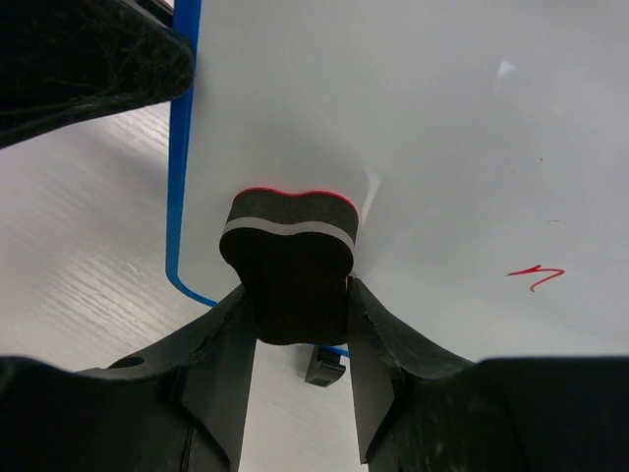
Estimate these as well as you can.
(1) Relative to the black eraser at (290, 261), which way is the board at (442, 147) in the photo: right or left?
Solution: right
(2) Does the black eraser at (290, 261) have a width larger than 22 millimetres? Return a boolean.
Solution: true
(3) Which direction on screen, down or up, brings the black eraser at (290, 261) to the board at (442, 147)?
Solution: up
